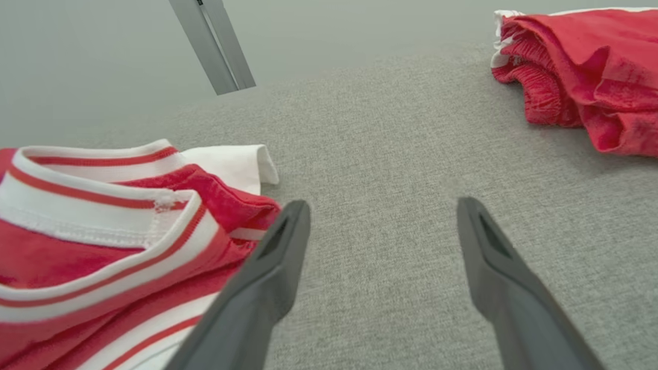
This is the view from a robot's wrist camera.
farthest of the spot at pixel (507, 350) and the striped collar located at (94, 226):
striped collar located at (94, 226)
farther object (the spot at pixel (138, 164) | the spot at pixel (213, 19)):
spot at pixel (213, 19)
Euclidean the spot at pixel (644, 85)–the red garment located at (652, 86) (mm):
4
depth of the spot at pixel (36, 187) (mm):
148
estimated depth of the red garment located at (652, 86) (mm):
152
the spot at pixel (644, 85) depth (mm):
153
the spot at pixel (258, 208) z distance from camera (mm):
173
